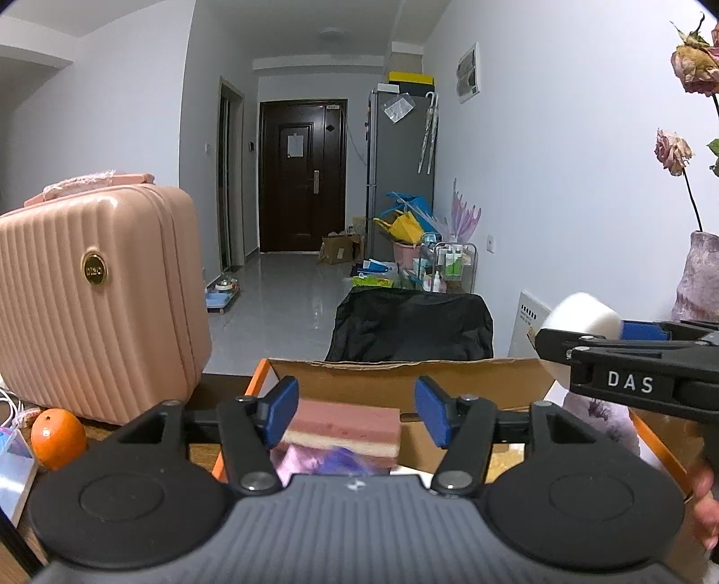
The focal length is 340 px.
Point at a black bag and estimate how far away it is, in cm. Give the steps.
Location: (414, 324)
Edge pixels: (334, 324), (492, 326)
Apparent size = sqrt((492 - 334)^2 + (326 - 324)^2) = 158 px
True size: about 49.7 cm
Depth = focal length * true size / apparent size = 340 * 49.7 / 158 = 106.9 cm
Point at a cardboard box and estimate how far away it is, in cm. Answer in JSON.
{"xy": [405, 378], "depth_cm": 31.7}
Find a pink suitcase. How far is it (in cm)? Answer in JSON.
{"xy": [99, 306], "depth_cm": 21.5}
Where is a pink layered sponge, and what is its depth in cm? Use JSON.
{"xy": [346, 427], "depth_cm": 24.5}
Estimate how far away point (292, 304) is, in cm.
273.6
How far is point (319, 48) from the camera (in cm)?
323.0
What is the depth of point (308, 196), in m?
4.338
